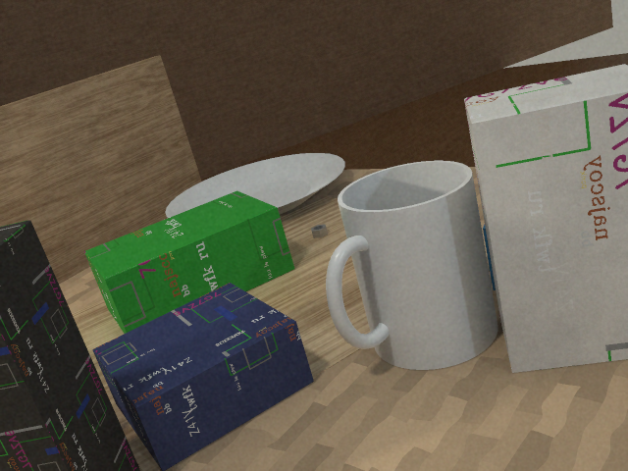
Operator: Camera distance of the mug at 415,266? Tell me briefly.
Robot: Roughly 40.1 centimeters.
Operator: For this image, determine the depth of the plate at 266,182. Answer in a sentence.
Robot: The camera is 92.2 centimeters from the plate at 266,182.
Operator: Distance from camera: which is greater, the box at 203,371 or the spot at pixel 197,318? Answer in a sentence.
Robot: The spot at pixel 197,318 is more distant.
